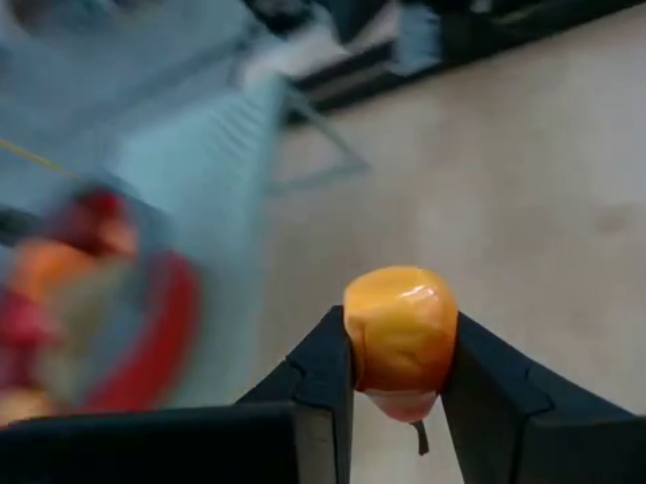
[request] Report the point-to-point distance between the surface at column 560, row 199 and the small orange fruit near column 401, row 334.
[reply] 33.8 cm
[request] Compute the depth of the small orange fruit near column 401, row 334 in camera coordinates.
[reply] 8.5 cm
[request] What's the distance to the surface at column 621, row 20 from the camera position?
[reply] 39.7 cm
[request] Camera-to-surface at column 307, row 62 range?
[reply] 66.2 cm
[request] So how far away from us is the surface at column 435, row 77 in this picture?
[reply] 50.5 cm
